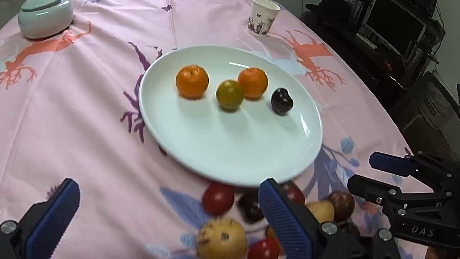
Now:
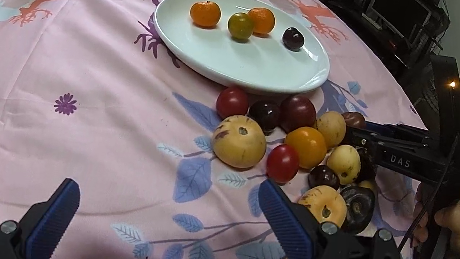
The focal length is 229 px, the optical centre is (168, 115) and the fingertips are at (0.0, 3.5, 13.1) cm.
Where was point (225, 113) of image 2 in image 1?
[210, 211]
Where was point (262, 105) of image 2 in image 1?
[247, 199]
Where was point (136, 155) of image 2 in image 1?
[126, 255]
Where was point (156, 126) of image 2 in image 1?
[143, 226]
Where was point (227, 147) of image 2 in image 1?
[208, 252]
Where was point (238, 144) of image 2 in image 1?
[219, 250]
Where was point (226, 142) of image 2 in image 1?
[208, 248]
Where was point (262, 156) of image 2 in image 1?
[243, 254]
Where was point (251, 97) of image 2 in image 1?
[237, 189]
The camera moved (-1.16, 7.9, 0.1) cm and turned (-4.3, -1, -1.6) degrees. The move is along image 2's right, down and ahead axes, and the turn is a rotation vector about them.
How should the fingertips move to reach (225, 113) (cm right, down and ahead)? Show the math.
In image 1: (210, 211)
Lens distortion: too large to triangulate
Estimated depth ≈ 20.7 cm
Right of the camera = (x - centre x) × depth / focal length = (225 - 168) × 20.7 / 229 = 5.2 cm
Down from the camera = (y - centre y) × depth / focal length = (113 - 115) × 20.7 / 229 = -0.2 cm
From the fingertips = (right, down, depth) - fingertips = (5.2, -0.2, 20.7) - (0.0, 3.5, 13.1) = (5.2, -3.7, 7.6) cm
Between the fingers? no
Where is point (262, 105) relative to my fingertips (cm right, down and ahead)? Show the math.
In image 1: (247, 199)
Lens distortion: too large to triangulate
Estimated depth ≈ 20.9 cm
Right of the camera ≈ 9.2 cm
Down from the camera ≈ -1.0 cm
From the fingertips = (right, down, depth) - fingertips = (9.2, -1.0, 20.9) - (0.0, 3.5, 13.1) = (9.2, -4.5, 7.8) cm
Between the fingers? no
